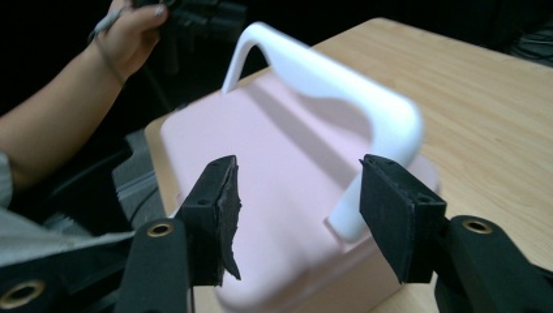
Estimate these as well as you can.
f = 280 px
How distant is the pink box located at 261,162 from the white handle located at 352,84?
Approx. 87mm.
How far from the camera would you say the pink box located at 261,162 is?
Approx. 210mm.
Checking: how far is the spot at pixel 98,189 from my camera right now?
Approx. 437mm.
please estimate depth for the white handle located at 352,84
Approx. 157mm.
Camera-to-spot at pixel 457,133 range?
Approx. 377mm.
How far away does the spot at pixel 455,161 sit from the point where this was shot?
Approx. 347mm.
